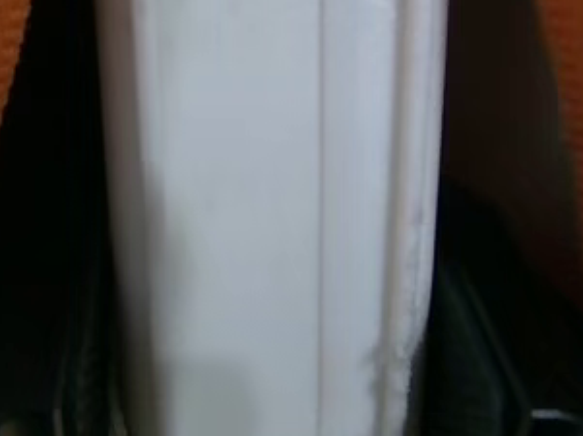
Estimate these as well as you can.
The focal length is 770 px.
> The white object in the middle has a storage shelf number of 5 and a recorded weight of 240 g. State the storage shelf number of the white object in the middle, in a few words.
Shelf number 5
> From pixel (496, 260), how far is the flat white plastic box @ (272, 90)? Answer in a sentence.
A straight line from pixel (496, 260) to the flat white plastic box @ (272, 90) would be 1.0 inches long.
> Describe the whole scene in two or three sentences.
A long white object with straight edges runs from the top to the bottom of the view, filling the middle, and it is somewhat blurry. Dark, shadowy areas lie on both sides of it, with orange textured material at the outer edges.
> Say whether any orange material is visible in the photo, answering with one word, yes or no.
Yes
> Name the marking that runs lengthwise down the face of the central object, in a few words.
A thin, straight line
